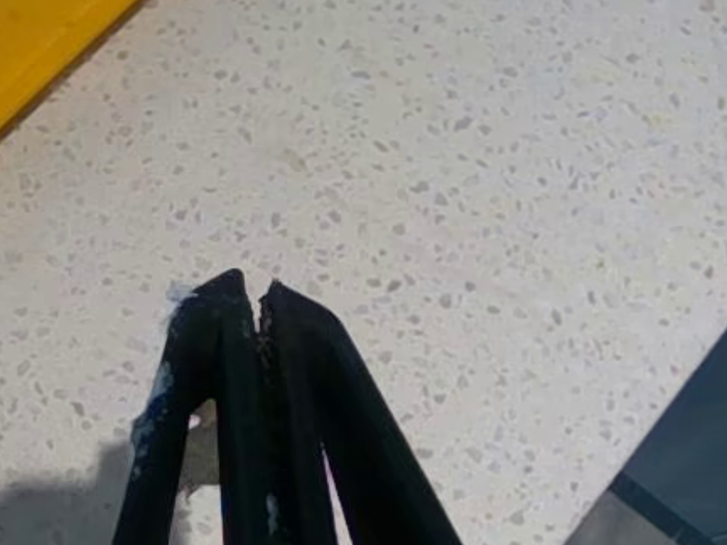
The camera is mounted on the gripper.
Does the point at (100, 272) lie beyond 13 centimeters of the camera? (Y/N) Y
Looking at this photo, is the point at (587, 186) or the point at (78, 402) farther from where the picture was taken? point at (587, 186)
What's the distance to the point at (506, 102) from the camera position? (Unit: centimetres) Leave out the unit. 34.7
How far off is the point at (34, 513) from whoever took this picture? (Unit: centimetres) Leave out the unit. 27.6
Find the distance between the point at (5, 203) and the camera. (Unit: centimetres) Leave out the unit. 31.1
